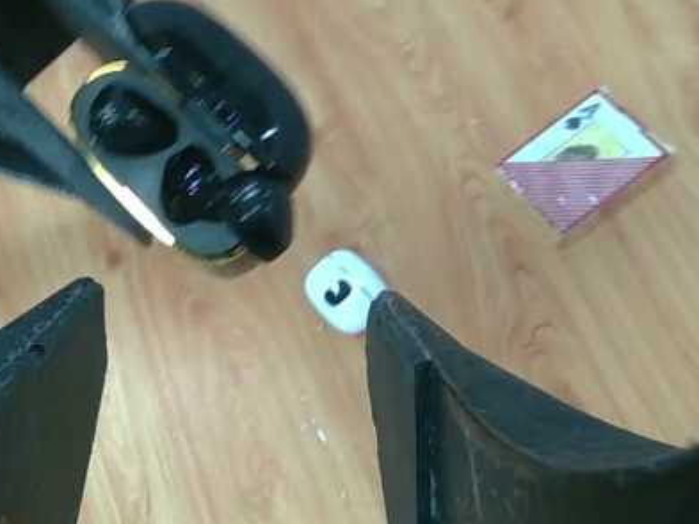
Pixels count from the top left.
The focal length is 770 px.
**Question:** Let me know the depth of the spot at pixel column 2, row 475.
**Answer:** 9.1 centimeters

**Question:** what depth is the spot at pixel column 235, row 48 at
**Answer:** 14.8 centimeters

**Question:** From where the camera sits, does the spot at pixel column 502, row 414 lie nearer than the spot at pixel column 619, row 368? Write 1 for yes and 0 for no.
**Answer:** 1

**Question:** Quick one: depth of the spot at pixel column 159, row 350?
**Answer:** 53.1 centimeters

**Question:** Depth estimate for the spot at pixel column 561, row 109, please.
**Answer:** 55.2 centimeters

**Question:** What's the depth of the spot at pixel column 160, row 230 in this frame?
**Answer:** 15.6 centimeters

